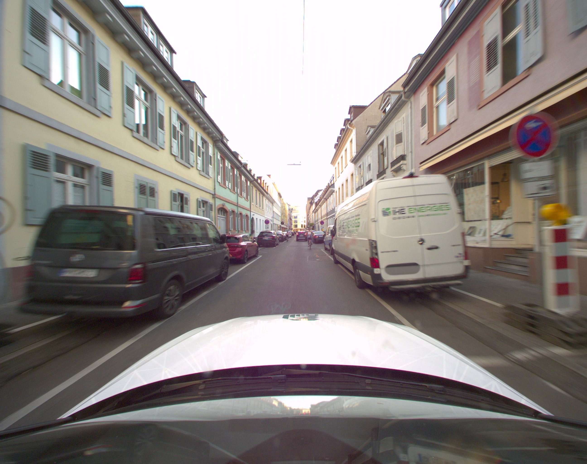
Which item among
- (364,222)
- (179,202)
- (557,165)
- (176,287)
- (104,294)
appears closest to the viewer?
(104,294)

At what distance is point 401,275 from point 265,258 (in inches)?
375

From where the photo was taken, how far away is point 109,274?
334 centimetres

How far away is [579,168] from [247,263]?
11.1m

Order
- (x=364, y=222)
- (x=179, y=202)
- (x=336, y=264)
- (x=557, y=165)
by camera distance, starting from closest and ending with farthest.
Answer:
1. (x=364, y=222)
2. (x=557, y=165)
3. (x=336, y=264)
4. (x=179, y=202)

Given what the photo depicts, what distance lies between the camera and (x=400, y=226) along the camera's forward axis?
442 centimetres

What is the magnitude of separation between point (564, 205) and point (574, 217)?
26.1 inches

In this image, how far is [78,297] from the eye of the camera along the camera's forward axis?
126 inches

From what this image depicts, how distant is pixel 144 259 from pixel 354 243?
4.56m

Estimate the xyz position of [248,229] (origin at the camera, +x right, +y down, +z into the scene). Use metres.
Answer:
(-5.73, -0.13, 25.78)

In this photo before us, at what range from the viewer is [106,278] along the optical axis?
3.19 meters

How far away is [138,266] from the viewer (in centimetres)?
336

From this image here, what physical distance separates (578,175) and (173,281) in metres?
9.03

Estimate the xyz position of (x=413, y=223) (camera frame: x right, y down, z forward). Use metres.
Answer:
(2.33, -0.15, 4.41)

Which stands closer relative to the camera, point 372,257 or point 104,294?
point 104,294

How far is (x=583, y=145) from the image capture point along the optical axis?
487cm

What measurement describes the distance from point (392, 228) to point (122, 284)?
476 cm

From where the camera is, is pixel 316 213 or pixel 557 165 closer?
pixel 557 165

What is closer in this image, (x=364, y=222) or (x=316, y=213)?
(x=364, y=222)

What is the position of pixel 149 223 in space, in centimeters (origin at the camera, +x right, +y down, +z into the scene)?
(-245, -12, 362)

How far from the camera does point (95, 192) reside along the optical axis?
21.5 ft

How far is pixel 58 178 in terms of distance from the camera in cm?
567

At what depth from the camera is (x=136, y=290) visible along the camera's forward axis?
10.8ft
